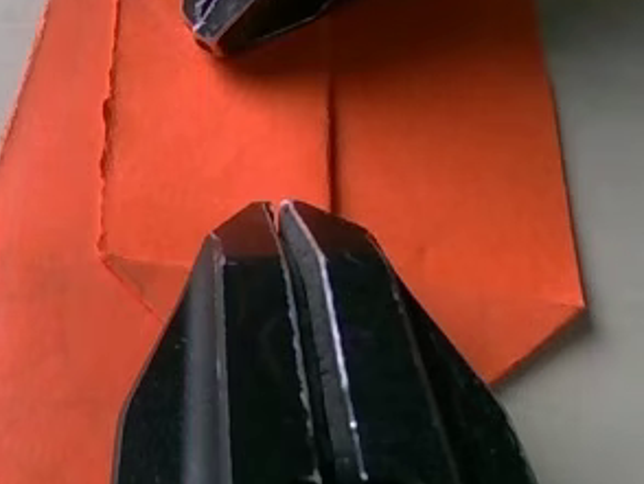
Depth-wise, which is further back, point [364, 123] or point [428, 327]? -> point [364, 123]
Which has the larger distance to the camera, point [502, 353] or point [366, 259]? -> point [502, 353]
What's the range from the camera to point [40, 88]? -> 0.11 m
